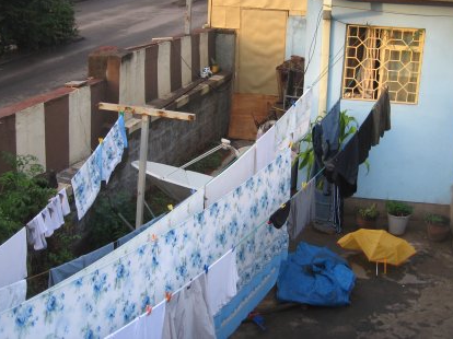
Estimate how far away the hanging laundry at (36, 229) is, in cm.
619.1
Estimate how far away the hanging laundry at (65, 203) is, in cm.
647.7
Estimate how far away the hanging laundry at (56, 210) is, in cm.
639.8
